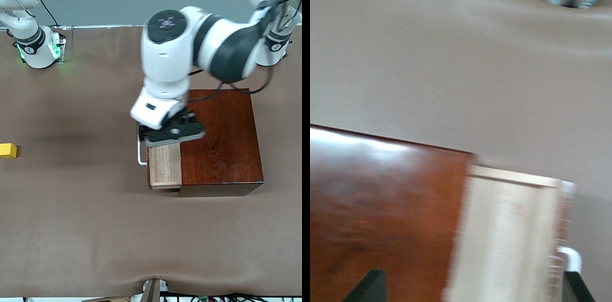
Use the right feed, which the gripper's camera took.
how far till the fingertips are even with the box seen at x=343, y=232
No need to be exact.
0.14 meters
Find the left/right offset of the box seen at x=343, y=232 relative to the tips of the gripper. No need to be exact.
left by 0.14 meters
